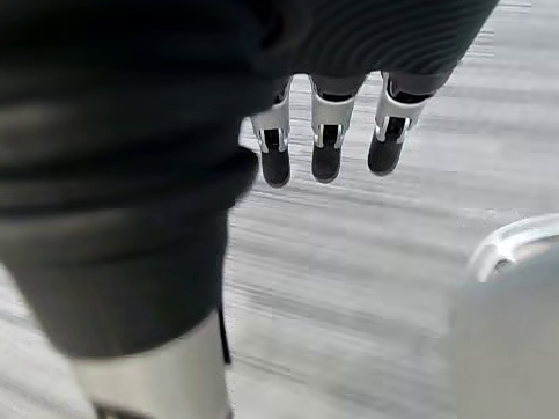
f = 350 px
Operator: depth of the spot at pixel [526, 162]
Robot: 0.544 metres
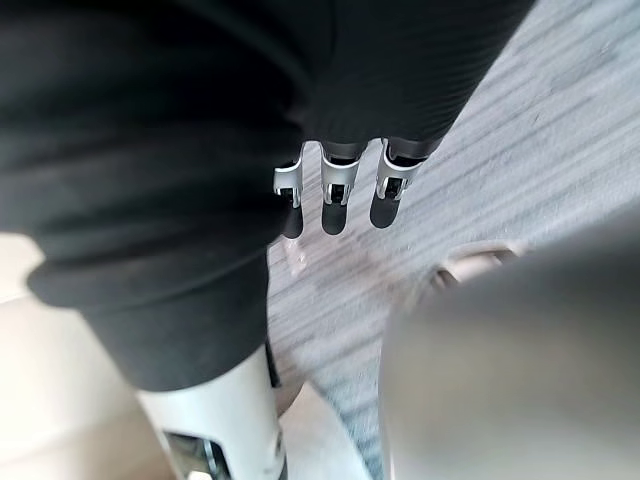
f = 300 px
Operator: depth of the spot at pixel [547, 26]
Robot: 0.567 metres
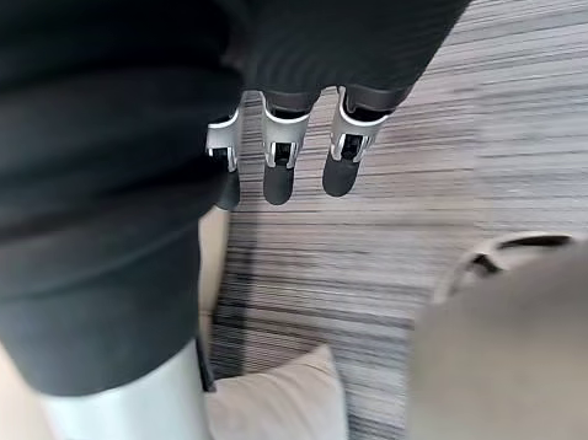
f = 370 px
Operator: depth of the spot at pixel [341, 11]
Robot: 0.066 metres
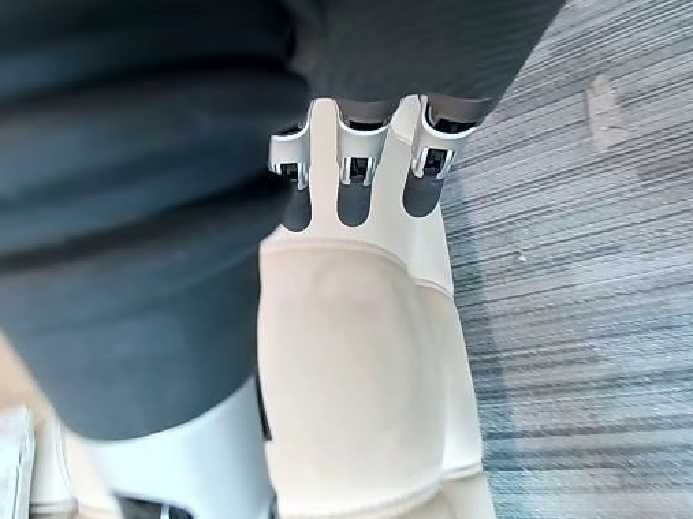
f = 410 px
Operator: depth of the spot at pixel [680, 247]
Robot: 0.501 metres
